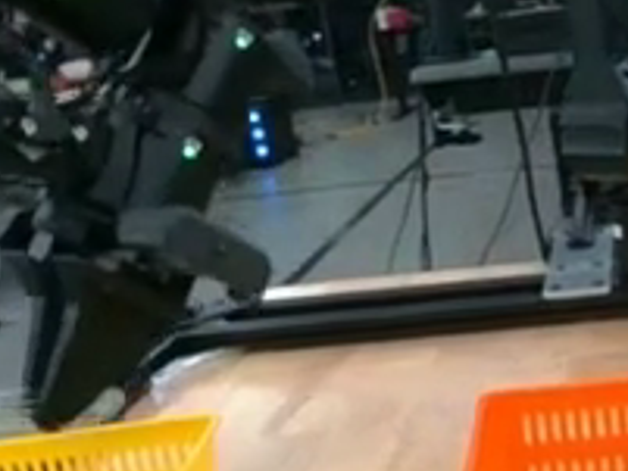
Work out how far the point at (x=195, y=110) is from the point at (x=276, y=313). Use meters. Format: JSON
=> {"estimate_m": 0.364}
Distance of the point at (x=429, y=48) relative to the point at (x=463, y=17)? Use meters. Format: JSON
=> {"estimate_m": 0.061}
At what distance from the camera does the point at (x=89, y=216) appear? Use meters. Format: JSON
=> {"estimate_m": 0.489}
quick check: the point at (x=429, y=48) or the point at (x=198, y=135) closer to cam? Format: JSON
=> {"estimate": "point at (x=198, y=135)"}
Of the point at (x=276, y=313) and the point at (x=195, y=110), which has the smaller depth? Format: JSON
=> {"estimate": "point at (x=195, y=110)"}
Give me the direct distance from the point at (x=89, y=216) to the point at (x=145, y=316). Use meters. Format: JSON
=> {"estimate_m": 0.050}
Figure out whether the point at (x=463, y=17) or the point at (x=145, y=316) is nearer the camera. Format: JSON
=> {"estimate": "point at (x=145, y=316)"}
